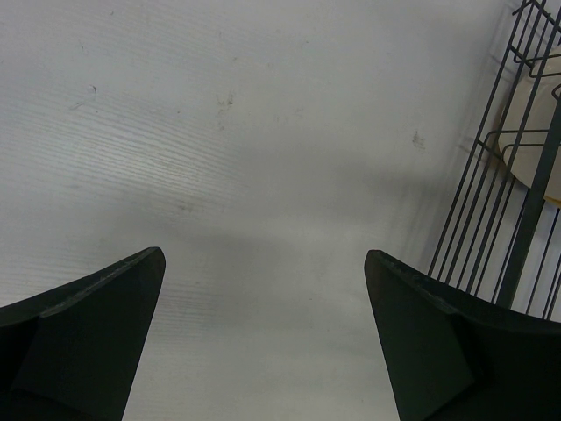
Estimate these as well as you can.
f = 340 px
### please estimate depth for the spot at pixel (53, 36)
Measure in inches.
8.7

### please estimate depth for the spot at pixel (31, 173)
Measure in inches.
8.7

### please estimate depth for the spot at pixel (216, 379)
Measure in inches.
10.9

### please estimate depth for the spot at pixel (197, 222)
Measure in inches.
10.4

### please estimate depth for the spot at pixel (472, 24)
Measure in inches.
14.1

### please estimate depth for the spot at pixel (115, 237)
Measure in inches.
9.6

